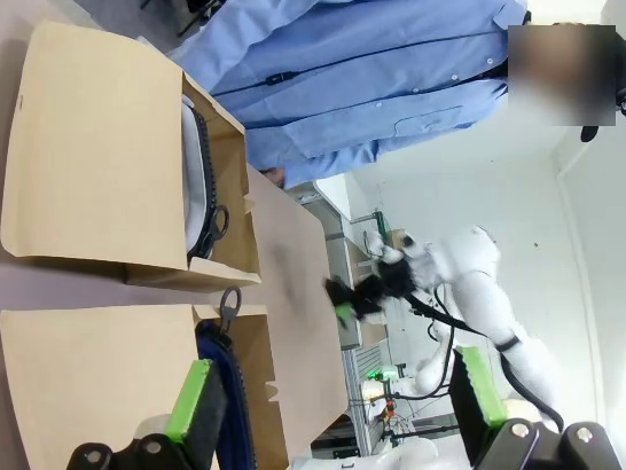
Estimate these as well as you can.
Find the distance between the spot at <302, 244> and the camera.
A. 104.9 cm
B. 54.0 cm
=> A. 104.9 cm
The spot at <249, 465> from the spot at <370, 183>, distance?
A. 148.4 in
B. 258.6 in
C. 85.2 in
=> A. 148.4 in
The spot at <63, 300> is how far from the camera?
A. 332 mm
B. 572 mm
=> A. 332 mm
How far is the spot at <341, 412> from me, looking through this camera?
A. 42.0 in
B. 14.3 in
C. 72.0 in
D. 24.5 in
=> A. 42.0 in
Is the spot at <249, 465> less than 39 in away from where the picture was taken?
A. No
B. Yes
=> B. Yes
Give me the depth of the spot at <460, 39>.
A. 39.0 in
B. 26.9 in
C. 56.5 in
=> B. 26.9 in
